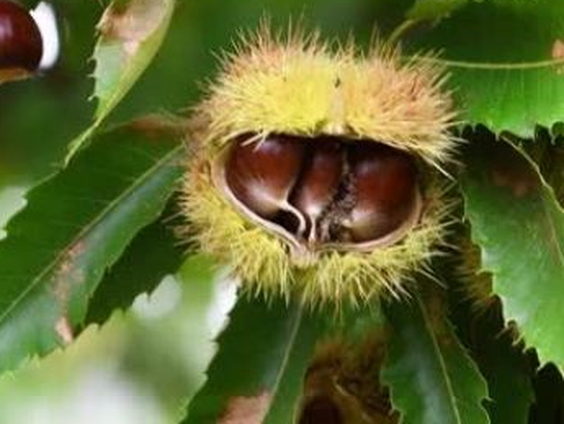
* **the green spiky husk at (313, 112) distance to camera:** 58.2 centimeters.
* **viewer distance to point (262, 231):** 58.5 centimeters.
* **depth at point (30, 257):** 63.4 centimeters.
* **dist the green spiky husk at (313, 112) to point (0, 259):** 10.0 centimeters.
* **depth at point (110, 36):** 59.7 centimeters.
